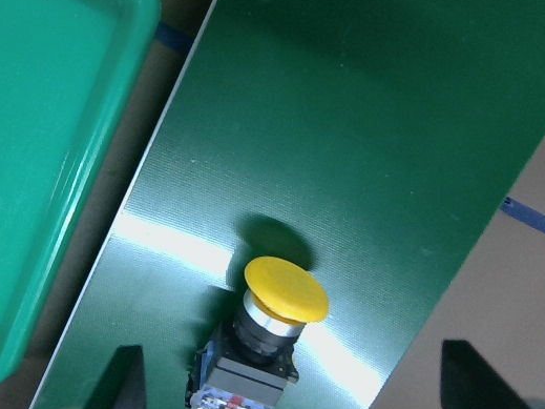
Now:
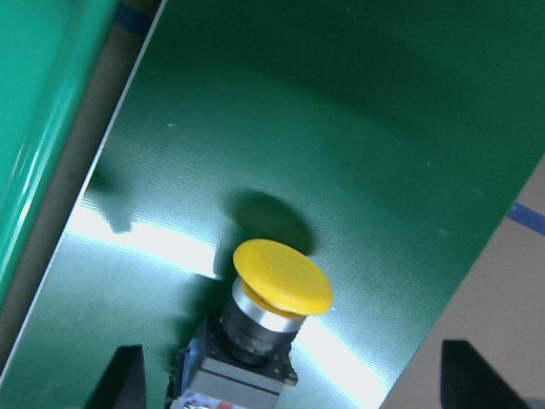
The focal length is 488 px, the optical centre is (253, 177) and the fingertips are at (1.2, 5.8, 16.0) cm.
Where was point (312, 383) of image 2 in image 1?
[313, 379]
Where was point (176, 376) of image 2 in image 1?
[195, 374]
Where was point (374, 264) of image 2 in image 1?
[366, 278]
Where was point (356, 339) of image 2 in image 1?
[353, 342]
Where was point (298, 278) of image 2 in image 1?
[299, 290]
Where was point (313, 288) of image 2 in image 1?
[311, 299]
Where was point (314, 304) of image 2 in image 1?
[312, 313]
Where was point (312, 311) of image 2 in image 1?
[311, 319]
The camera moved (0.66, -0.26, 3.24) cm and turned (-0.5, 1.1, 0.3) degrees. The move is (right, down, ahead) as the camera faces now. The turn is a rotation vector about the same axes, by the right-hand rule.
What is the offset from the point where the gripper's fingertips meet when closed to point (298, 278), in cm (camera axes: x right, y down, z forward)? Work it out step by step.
Same point in image 1: (299, 290)
Lens distortion: small
Corrected for the turn = (299, 290) rotated by (0.5, -1.1, -0.3) degrees = (290, 285)
Disparity in x = 290 − 298 = -8 px, too small to triangulate
Depth ≈ 16.7 cm
Right of the camera = (x − centre x) × depth / focal length = (298 − 253) × 16.7 / 488 = 1.5 cm
Down from the camera = (y − centre y) × depth / focal length = (278 − 177) × 16.7 / 488 = 3.5 cm
Offset = (right, down, depth) − fingertips = (1.5, 3.5, 16.7) − (1.2, 5.8, 16.0) = (0.3, -2.3, 0.7) cm
Between the fingers? no
